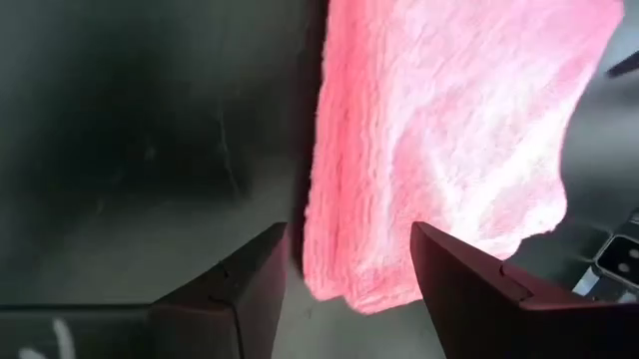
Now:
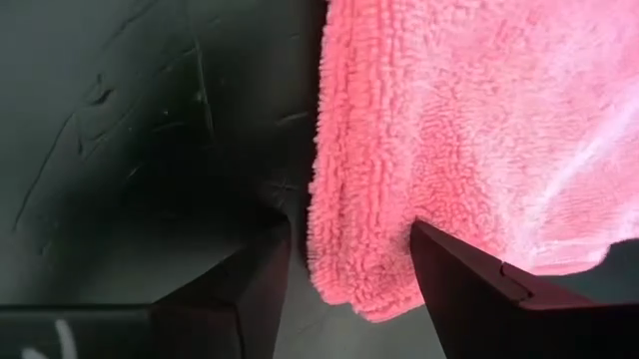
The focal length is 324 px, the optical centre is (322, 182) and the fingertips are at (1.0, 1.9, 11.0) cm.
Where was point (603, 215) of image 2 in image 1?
[518, 218]
